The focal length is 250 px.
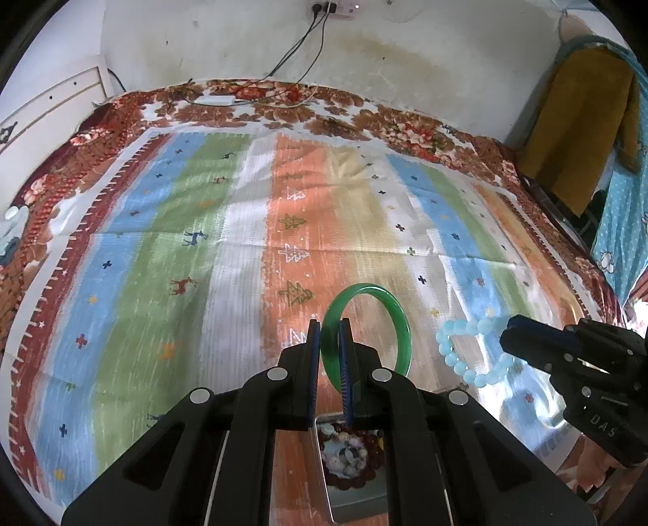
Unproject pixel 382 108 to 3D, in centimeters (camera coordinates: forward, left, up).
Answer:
(83.6, -21.4, 63.9)

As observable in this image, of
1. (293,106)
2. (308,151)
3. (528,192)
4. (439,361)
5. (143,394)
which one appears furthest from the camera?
(528,192)

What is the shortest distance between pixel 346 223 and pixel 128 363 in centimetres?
37.3

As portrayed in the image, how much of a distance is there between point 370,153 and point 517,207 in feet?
2.189

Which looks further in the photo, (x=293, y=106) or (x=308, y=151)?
(x=293, y=106)

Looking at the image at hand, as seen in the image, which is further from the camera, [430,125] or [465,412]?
[430,125]

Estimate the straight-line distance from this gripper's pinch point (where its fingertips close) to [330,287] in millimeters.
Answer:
188

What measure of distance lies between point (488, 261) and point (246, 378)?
1.627 ft

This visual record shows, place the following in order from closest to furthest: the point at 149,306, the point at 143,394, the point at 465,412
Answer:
the point at 465,412
the point at 143,394
the point at 149,306

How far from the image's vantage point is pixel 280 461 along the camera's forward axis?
17.0cm

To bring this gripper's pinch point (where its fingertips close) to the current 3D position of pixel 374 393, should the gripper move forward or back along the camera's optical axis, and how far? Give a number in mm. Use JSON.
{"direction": "back", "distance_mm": 58}

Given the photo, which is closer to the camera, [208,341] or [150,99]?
[208,341]

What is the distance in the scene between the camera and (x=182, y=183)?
385 millimetres

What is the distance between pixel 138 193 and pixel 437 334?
0.545 meters

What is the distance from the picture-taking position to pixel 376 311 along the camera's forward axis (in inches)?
12.25

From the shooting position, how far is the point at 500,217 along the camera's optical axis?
64.7 centimetres

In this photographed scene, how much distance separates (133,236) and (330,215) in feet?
1.058

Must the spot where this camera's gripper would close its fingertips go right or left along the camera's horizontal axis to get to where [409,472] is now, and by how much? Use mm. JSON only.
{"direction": "right", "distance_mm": 18}

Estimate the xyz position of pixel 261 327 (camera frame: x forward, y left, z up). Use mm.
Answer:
(259, 73, -66)

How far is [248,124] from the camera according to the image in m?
0.605

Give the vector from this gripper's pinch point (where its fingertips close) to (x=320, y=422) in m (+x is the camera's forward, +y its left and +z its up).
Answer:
(0.068, 0.007, -0.109)

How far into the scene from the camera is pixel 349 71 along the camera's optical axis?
2.512 feet

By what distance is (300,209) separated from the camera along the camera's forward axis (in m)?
0.407

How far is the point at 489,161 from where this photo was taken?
0.892 metres

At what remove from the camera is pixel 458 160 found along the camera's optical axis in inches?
33.15

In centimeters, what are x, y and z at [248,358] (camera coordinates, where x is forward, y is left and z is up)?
(23.1, 8.1, -9.2)

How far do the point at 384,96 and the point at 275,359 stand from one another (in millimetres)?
1069
